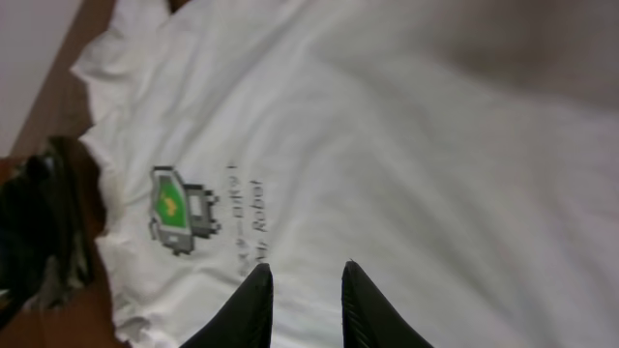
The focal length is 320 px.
How far apart are the fingertips and the white cloth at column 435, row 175? Answer in a sentence.
Answer: The gap between the jaw tips and the white cloth is about 132 mm.
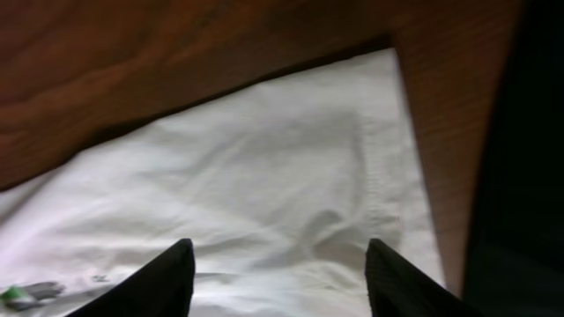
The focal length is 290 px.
How far apart are the fingertips and the white cloth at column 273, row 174? Answer in a sentence.
Answer: The gap between the jaw tips and the white cloth is about 97 mm.
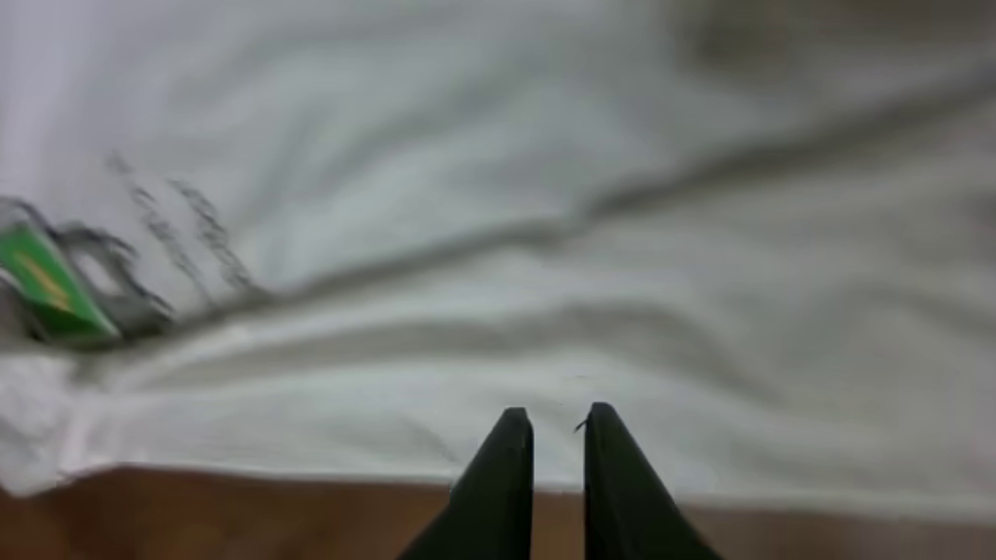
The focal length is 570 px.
How far apart are the fingertips and the white cloth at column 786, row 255? Answer in a sentence.
Answer: The gap between the jaw tips and the white cloth is about 82 mm.
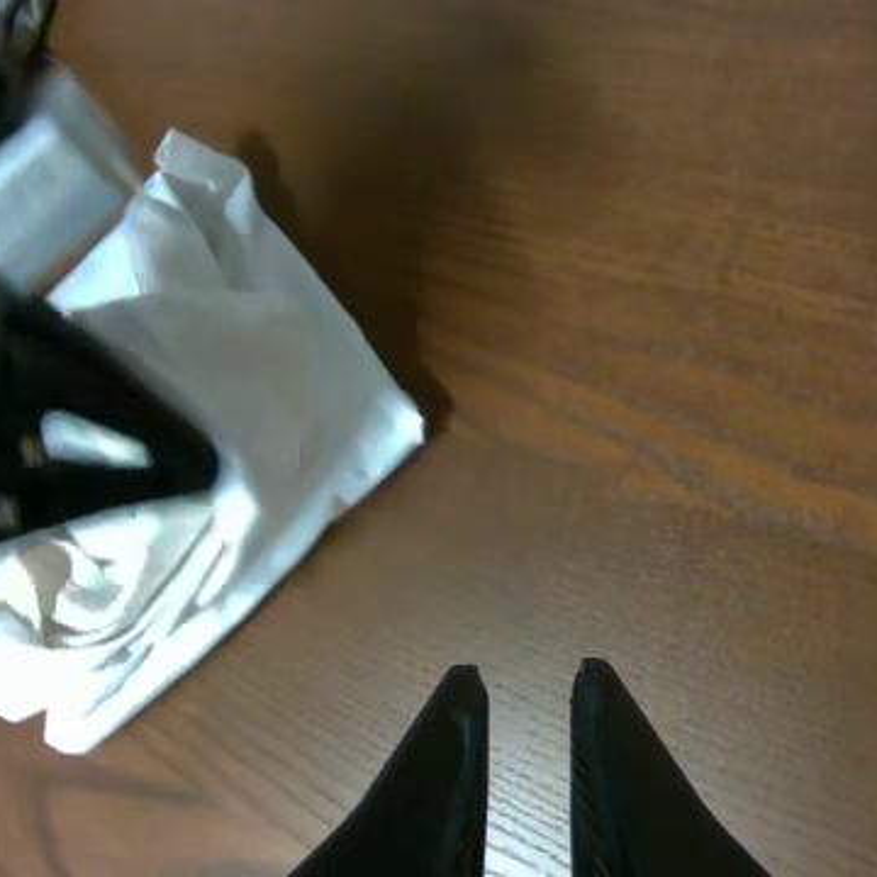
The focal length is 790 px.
How far apart are the fingertips and the white cloth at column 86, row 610? Answer in a sentence.
Answer: The gap between the jaw tips and the white cloth is about 289 mm.
